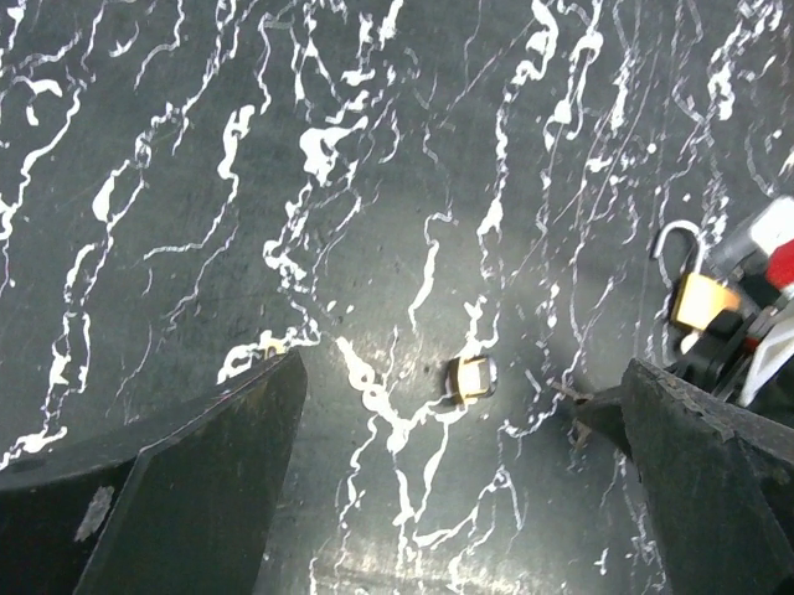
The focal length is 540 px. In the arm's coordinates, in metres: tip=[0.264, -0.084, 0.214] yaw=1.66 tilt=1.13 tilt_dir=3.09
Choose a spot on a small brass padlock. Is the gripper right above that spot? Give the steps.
Small brass padlock: at (706, 298)
Going straight down, the gripper lands at: (373, 402)
Error right in the picture: about 0.241 m
Error up in the picture: about 0.079 m
Picture right, in the arm's axes = (cos(yaw), sin(yaw)) = (cos(1.66), sin(1.66)) = (-0.089, 0.996)
Picture up, in the arm's axes = (-sin(yaw), cos(yaw)) = (-0.996, -0.089)
Move = error right * picture right + error up * picture up = 0.241 * (-0.089, 0.996) + 0.079 * (-0.996, -0.089) = (-0.100, 0.233) m
New position = tip + move = (0.264, -0.084) + (-0.100, 0.233) = (0.164, 0.149) m
Distance to move = sqrt((-0.100)^2 + 0.233^2) = 0.254 m
Lined up (within 0.02 m)? 0.254 >= 0.02, so no
